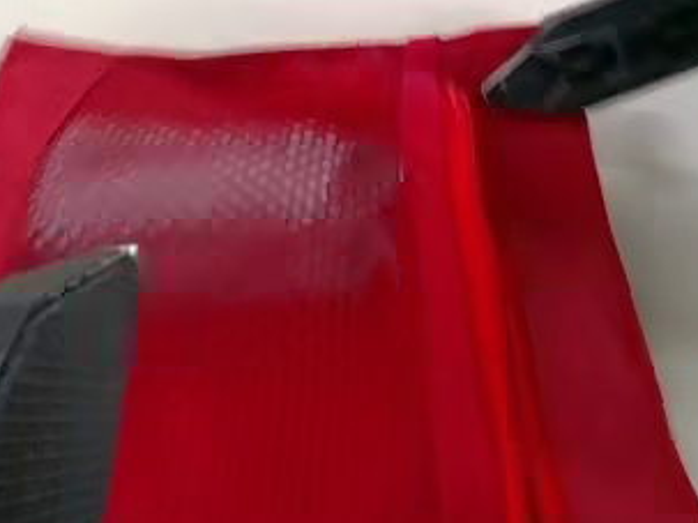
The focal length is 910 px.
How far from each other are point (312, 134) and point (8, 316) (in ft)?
0.583

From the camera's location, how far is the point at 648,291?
23.3 cm

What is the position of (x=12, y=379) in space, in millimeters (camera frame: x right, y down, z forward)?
(-25, 9, 70)

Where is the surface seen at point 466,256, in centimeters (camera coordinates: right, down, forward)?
(2.8, -0.1, 22.0)

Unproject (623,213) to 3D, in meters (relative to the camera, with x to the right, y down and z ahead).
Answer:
(0.078, -0.014, 0.257)

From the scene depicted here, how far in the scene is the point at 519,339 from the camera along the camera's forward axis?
211 mm

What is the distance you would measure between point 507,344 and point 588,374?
19mm

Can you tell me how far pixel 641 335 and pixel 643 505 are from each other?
0.160 feet

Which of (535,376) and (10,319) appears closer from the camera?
(10,319)

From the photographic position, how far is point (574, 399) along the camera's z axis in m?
0.202

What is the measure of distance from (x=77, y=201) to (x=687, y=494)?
0.154 metres

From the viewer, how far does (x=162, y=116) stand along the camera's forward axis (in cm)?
25.4

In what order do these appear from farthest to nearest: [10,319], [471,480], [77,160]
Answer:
[77,160]
[471,480]
[10,319]

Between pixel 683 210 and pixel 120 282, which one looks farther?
pixel 683 210

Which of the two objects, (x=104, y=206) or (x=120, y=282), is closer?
(x=120, y=282)

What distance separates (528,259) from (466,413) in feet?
0.186

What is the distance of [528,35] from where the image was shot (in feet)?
0.909

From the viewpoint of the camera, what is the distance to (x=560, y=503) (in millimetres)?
181

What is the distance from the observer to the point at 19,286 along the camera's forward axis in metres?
0.082

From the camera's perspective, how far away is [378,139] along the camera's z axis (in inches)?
9.73

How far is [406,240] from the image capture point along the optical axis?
0.224 metres

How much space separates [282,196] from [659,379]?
3.96 inches

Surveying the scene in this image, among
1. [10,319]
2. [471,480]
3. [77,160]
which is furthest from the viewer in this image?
[77,160]
